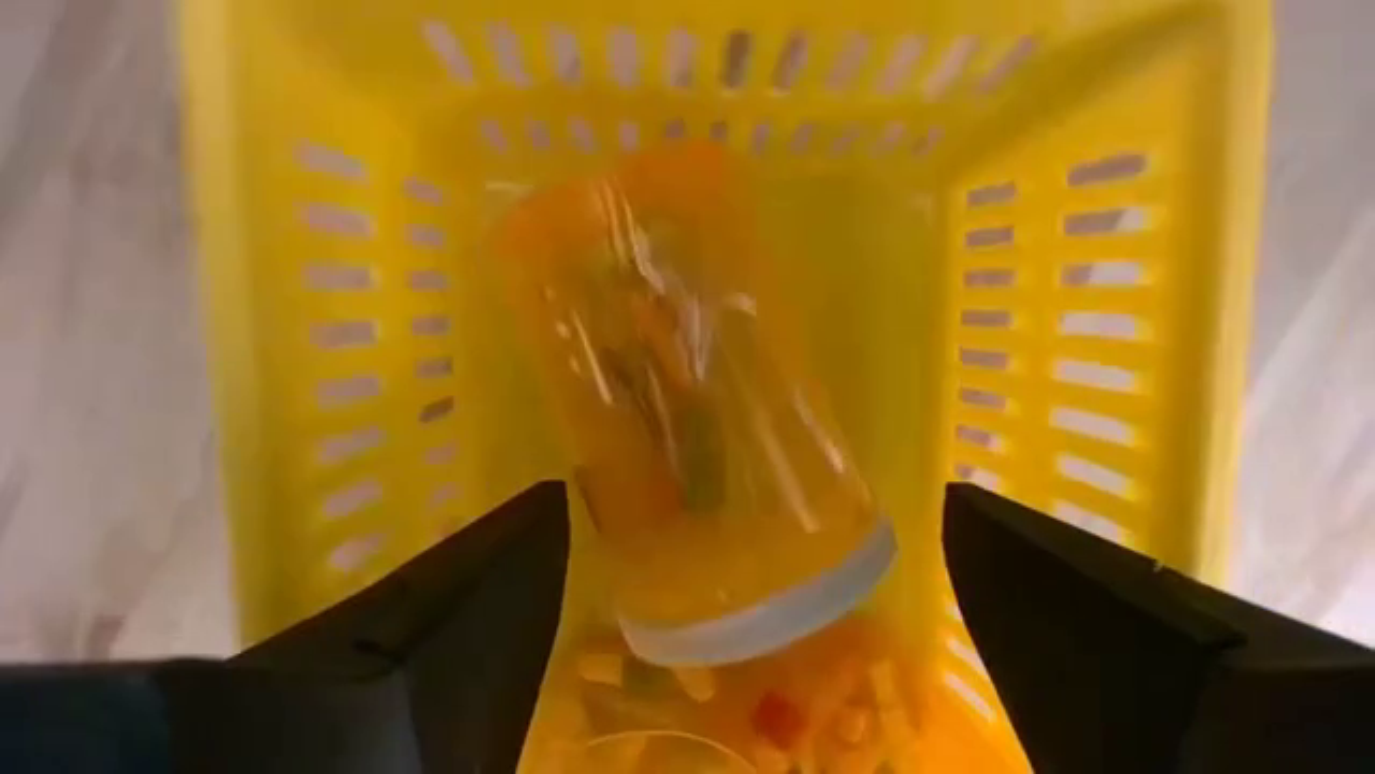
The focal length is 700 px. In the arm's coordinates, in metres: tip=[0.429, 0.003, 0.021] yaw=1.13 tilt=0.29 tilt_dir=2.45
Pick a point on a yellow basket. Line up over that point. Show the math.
Yellow basket: at (1090, 222)
Where the gripper would land: (768, 507)
Offset right in the image ≈ 0.043 m
Offset up in the image ≈ 0.042 m
Image right, in the arm's axes = (cos(yaw), sin(yaw)) = (cos(1.13), sin(1.13)) = (0.427, 0.904)
Image up, in the arm's axes = (-sin(yaw), cos(yaw)) = (-0.904, 0.427)
Move = offset right * image right + offset up * image up = 0.043 * (0.427, 0.904) + 0.042 * (-0.904, 0.427) = (-0.020, 0.057) m
Target = tip + move = (0.429, 0.003) + (-0.020, 0.057) = (0.409, 0.060) m
Length of the move = sqrt((-0.020)^2 + 0.057^2) = 0.060 m
Lined up before the move (within 0.02 m)? 0.060 >= 0.02, so no
